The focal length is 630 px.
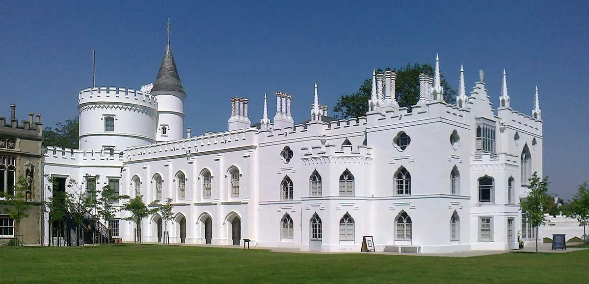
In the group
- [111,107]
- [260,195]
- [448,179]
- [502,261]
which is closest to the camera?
[502,261]

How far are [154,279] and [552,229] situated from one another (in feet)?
124

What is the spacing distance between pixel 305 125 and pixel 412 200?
9737 millimetres

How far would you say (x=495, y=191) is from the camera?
34.8m

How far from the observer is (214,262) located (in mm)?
24016

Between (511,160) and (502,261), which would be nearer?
(502,261)

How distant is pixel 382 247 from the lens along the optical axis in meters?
34.5

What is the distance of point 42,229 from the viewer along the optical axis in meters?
42.8

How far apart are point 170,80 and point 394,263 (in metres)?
35.5

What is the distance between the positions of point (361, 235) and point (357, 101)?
2933 cm

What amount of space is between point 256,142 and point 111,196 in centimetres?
1110

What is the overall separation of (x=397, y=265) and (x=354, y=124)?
15979 millimetres

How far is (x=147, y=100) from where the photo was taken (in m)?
51.4

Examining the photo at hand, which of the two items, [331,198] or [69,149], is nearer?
[331,198]

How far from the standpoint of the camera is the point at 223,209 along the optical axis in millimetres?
42781

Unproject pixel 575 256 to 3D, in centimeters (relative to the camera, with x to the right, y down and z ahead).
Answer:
(1252, 511, 2811)

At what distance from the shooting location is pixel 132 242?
154ft

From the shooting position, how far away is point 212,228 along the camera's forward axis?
43.4 m

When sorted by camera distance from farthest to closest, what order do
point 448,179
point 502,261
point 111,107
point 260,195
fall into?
point 111,107, point 260,195, point 448,179, point 502,261

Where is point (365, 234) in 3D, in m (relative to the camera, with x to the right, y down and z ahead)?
(3.96, 5.13, 34.97)

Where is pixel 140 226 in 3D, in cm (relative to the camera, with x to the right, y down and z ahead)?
(-1125, 617, 4597)

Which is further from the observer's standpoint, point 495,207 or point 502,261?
point 495,207

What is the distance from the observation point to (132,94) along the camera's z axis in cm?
5009
